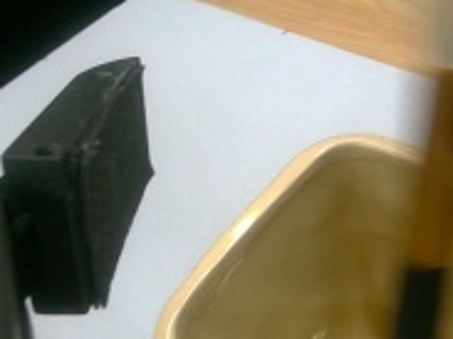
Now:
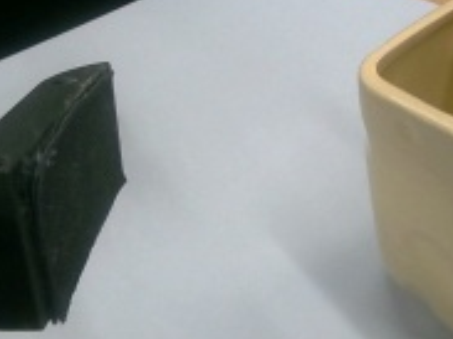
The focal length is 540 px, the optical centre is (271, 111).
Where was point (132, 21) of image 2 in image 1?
[3, 113]
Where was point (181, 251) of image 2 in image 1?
out of view
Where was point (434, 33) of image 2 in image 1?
[269, 226]
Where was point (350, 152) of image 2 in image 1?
hidden
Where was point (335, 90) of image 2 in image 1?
[226, 186]
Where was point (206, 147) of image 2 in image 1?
hidden
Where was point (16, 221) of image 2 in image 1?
on the gripper
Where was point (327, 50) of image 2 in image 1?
[217, 128]
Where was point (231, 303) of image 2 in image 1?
out of view
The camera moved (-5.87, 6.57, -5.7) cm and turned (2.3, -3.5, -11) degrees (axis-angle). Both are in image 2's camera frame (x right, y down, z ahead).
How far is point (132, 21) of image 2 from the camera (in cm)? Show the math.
Match in image 1: (3, 113)
Lens distortion: small
With the camera's turn undone = (3, 113) rotated by (-2.3, 3.5, 11) degrees = (45, 88)
Parallax in x = 45 - 132 = -87 px
Pixels from centre = 45 - 271 = -226 px
Depth = (focal length * move right - pixels from centre * move ahead) / parallax = (540 * (-5.87) - (-226) * (-5.7)) / (-87) = (-3169.8 - 1288.2) / (-87) = -4458 / (-87) = 51.2 cm
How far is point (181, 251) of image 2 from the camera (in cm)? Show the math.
Match in image 1: out of view, so can't triangulate
Depth by eye ≈ 28.0 cm
